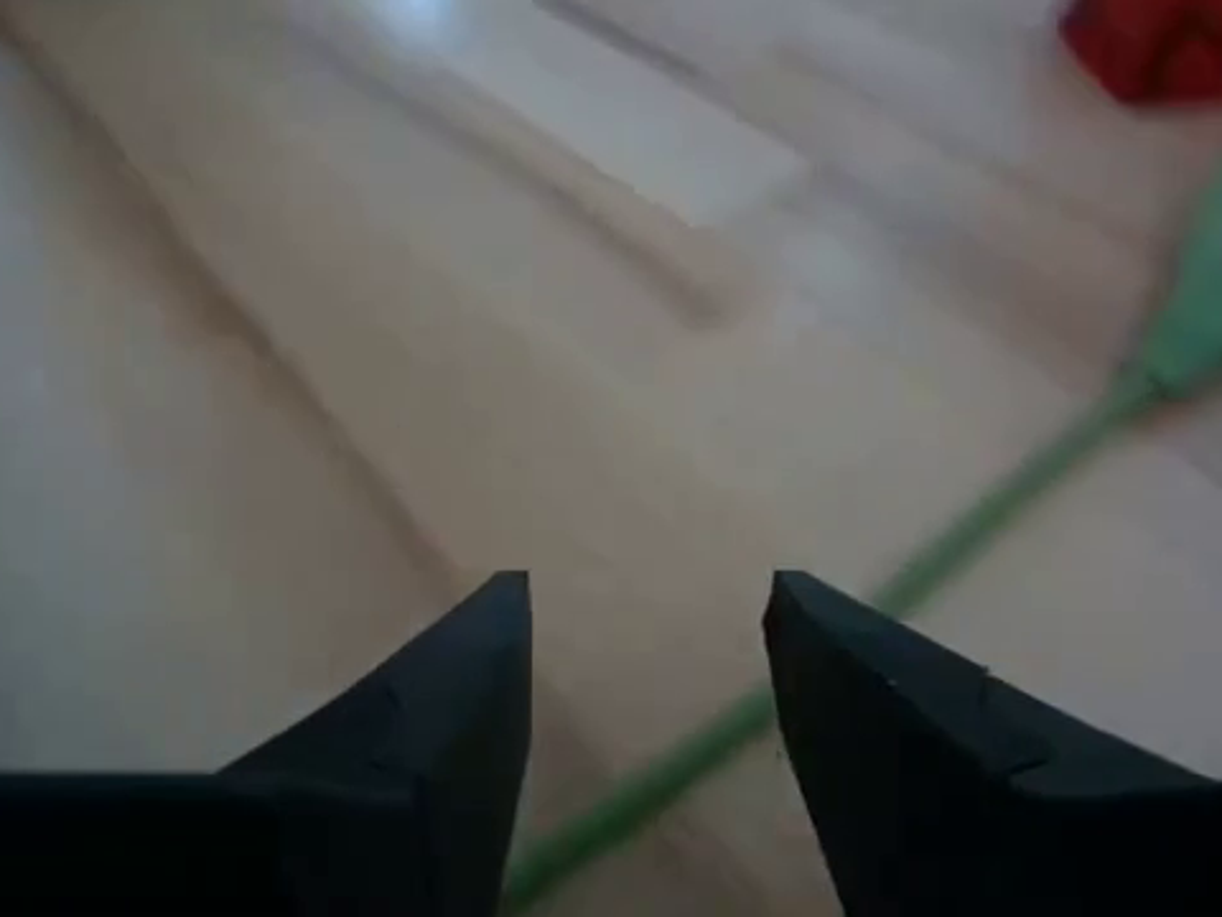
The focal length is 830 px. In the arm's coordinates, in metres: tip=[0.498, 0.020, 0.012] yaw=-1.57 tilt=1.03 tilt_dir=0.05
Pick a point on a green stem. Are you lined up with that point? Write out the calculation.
Green stem: pixel (609, 824)
Where the gripper would land if lowered straight down: (663, 685)
Gap right in the image ~ -0.009 m
Gap up in the image ~ -0.020 m
Image right, in the arm's axes = (cos(yaw), sin(yaw)) = (cos(-1.57), sin(-1.57)) = (0.001, -1.000)
Image up, in the arm's axes = (-sin(yaw), cos(yaw)) = (1.000, 0.001)
Move = gap right * image right + gap up * image up = -0.009 * (0.001, -1.000) + (-0.020) * (1.000, 0.001) = (-0.020, 0.009) m
New position = tip + move = (0.498, 0.020) + (-0.020, 0.009) = (0.478, 0.029) m
Distance to move = sqrt((-0.020)**2 + 0.009**2) = 0.022 m
Lined up (within 0.02 m)? 0.022 >= 0.02, so no
